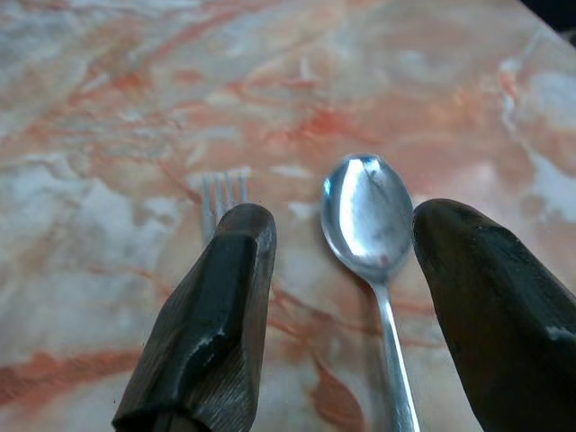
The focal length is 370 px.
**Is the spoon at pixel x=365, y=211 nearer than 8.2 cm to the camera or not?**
No.

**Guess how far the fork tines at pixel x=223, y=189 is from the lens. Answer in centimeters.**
Approx. 20.3 cm.

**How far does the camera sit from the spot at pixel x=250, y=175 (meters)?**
Approx. 0.207 m.

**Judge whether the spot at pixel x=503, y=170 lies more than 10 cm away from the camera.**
Yes.

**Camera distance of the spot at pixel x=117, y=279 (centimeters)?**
Approx. 17.5 cm.

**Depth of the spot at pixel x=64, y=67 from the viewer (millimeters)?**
Approx. 330 mm.

